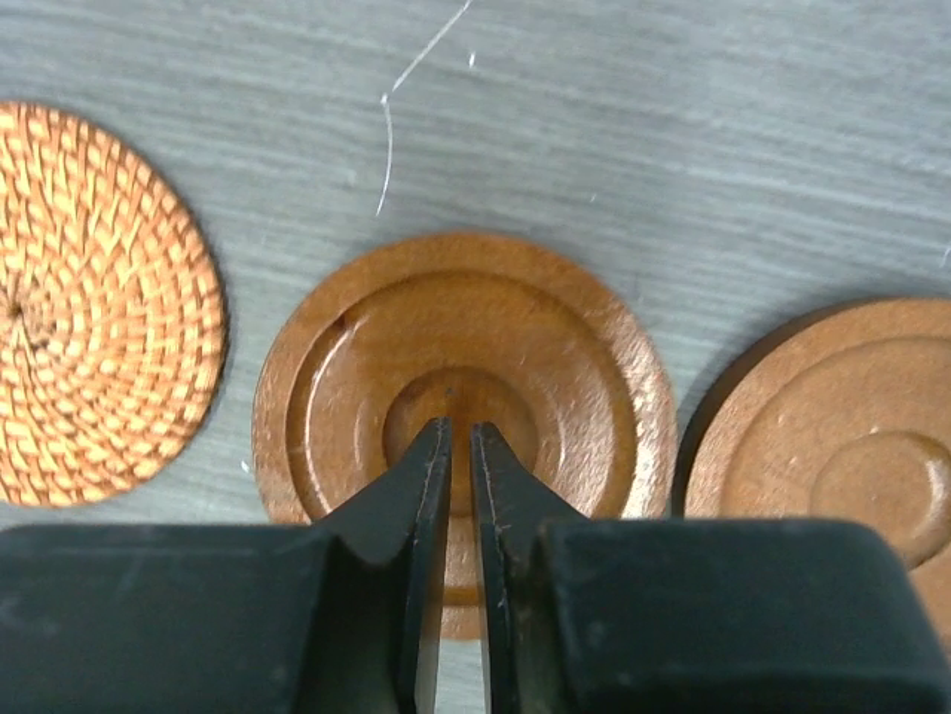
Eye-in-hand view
Q1. Which way should the woven coaster at (110, 293) slide to reach the nearer side edge of the photo, right or left?
A1. left

Q2. Would the woven coaster at (110, 293) survive a crop that discards the left half of the image?
A2. no

